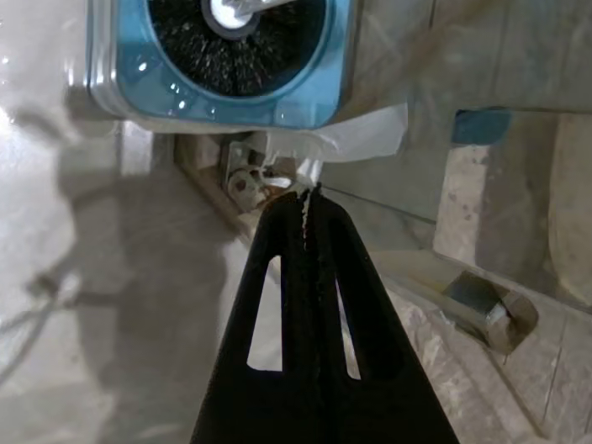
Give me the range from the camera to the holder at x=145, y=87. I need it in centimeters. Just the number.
21.7
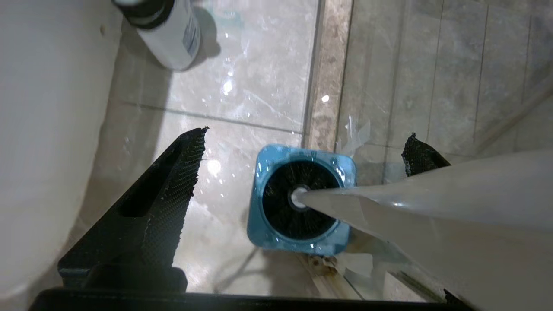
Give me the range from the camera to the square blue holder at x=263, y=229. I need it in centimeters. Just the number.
27.1
